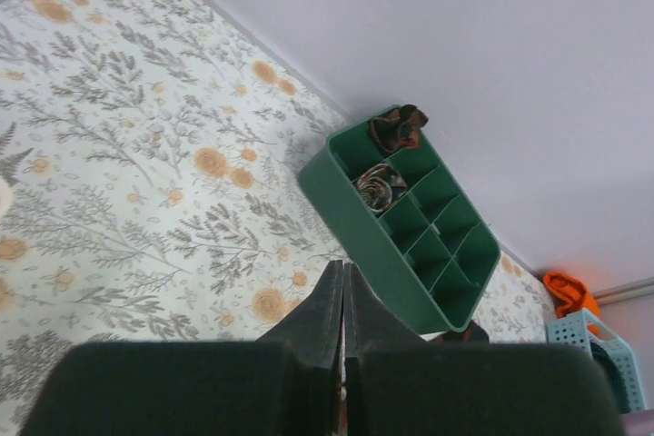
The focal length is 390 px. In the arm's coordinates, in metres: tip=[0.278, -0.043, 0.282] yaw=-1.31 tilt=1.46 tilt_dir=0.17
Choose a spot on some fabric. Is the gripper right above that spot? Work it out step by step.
Fabric: pixel (380, 185)
Going straight down, the gripper lands at: (151, 376)
Error right in the picture ≈ 0.226 m
Error up in the picture ≈ 0.275 m
Picture right, in the arm's axes = (cos(yaw), sin(yaw)) = (cos(-1.31), sin(-1.31)) = (0.258, -0.966)
Picture up, in the arm's axes = (-sin(yaw), cos(yaw)) = (0.966, 0.258)
Move = error right × picture right + error up × picture up = 0.226 × (0.258, -0.966) + 0.275 × (0.966, 0.258) = (0.324, -0.147) m
Goal = tip + move = (0.278, -0.043) + (0.324, -0.147) = (0.602, -0.190) m
Distance to move = √(0.324² + (-0.147)²) = 0.356 m
Lined up (within 0.02 m)? 0.356 ≥ 0.02, so no
